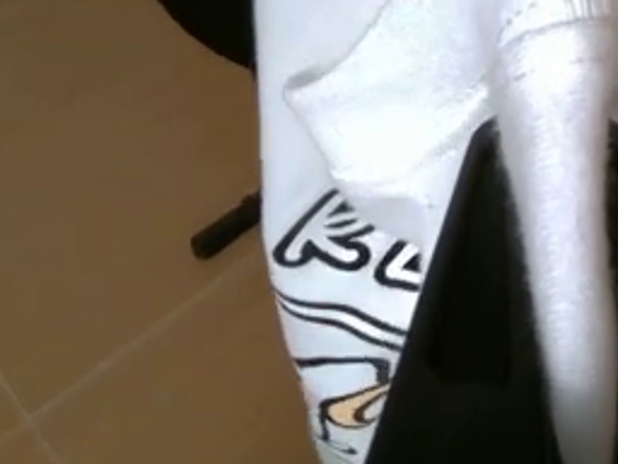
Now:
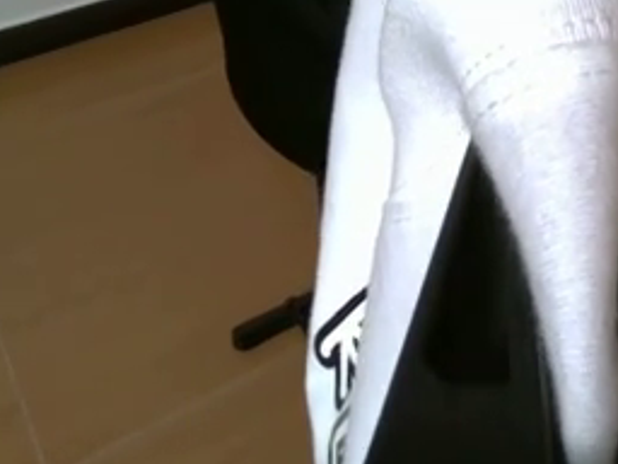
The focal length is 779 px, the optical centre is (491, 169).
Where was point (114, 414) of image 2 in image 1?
[83, 343]
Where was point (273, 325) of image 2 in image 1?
[232, 229]
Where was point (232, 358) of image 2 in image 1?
[195, 268]
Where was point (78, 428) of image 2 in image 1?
[47, 363]
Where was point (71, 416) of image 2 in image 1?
[37, 352]
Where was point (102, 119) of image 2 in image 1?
[2, 28]
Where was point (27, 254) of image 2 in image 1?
out of view
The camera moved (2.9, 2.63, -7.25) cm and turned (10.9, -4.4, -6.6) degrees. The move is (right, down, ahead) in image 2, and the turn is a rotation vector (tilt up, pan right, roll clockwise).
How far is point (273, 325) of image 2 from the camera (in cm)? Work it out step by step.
Same point in image 1: (232, 229)
Lens distortion: small
Without the rotation = (232, 229) rotated by (-10.9, 4.4, 6.6) degrees = (277, 351)
Parallax in y = 351 − 325 = 26 px
Pixels from centre = 351 − 169 = 182 px
Depth = (focal length × move down − pixels from centre × move ahead) / parallax = (779 × 2.63 − 182 × (-7.25)) / 26 = (2048.77 − (-1319.5)) / 26 = 3368.27 / 26 = 129.5 cm
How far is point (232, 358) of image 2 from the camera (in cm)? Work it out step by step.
Same point in image 1: (195, 268)
Lens distortion: small
Without the rotation = (195, 268) rotated by (-10.9, 4.4, 6.6) degrees = (234, 387)
Parallax in y = 387 − 358 = 29 px
Pixels from centre = 387 − 169 = 218 px
Depth = (focal length × move down − pixels from centre × move ahead) / parallax = (779 × 2.63 − 218 × (-7.25)) / 29 = (2048.77 − (-1580.5)) / 29 = 3629.27 / 29 = 125.1 cm
